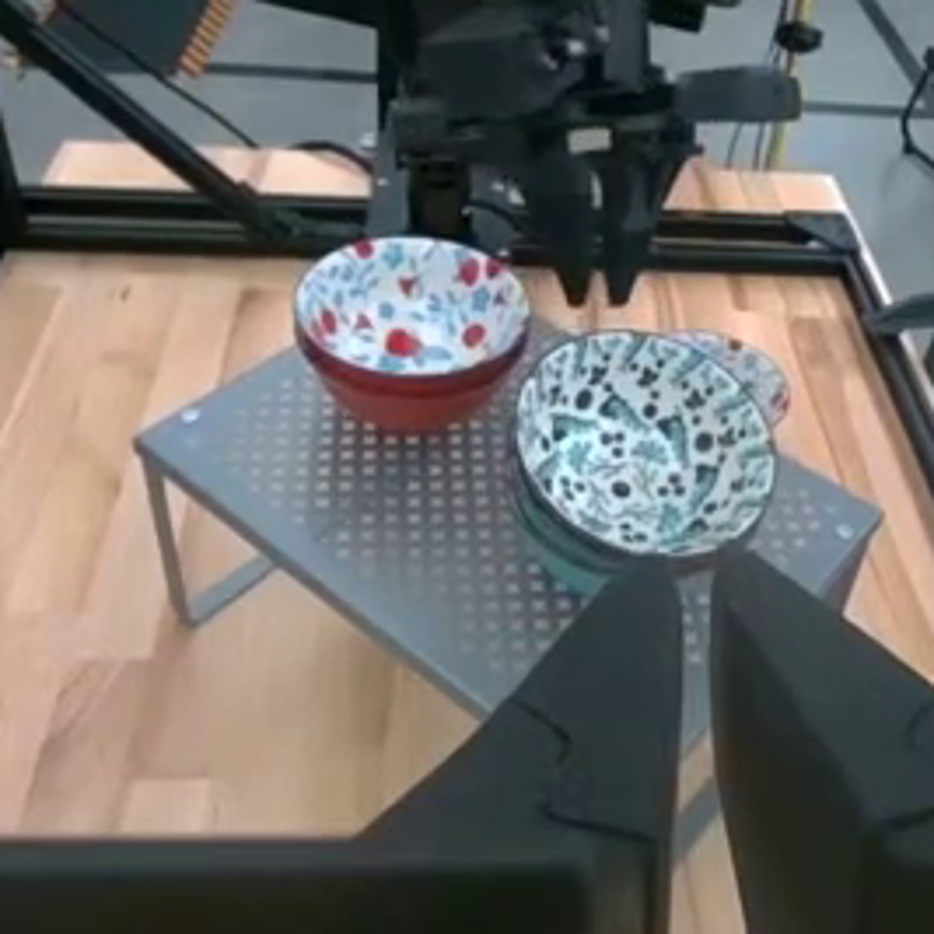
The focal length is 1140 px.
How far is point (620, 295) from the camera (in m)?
0.53
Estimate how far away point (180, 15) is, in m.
3.03
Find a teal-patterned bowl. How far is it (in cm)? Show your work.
Location: (645, 432)
Edge pixels: (519, 446), (771, 446)
Apparent size = 771 - 519 = 252 px
Physical size: about 11.1 cm
Depth = focal length * physical size / apparent size = 1140 * 11.1 / 252 = 50.2 cm
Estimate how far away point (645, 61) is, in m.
0.48
